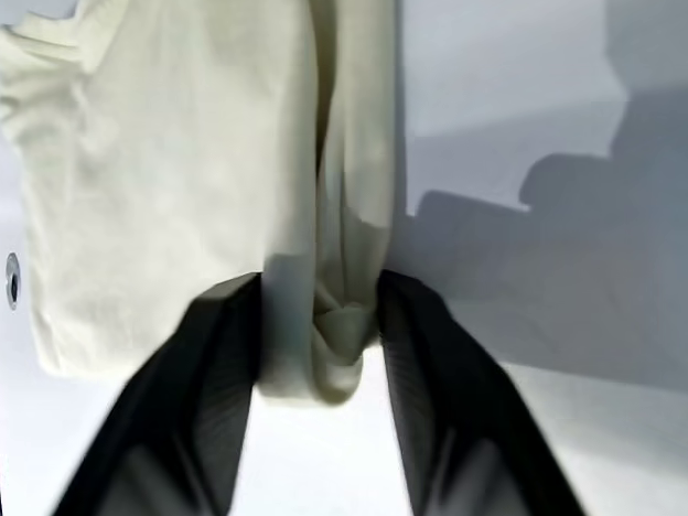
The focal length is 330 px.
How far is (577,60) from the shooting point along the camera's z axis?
0.073 m

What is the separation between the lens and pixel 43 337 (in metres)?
0.248

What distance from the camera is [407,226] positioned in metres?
0.091

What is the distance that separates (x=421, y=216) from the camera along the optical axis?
0.090 m

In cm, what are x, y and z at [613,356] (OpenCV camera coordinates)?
(5.8, 2.1, 7.1)

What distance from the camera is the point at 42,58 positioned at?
23.2cm

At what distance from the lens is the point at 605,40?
7.0 cm

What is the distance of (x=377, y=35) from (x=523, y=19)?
34mm

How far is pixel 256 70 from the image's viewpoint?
0.106 m

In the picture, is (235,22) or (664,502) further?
(235,22)

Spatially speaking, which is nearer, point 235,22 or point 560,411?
point 560,411

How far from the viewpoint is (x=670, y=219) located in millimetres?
65

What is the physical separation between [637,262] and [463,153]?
1.73 inches

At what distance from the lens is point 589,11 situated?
71mm

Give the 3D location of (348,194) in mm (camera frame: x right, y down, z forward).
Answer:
(1, -16, 88)

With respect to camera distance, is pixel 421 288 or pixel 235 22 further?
pixel 235 22

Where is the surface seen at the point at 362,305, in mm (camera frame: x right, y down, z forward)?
(5, 13, 87)

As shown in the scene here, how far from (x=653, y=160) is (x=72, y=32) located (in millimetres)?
295

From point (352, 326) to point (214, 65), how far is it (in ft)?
0.344
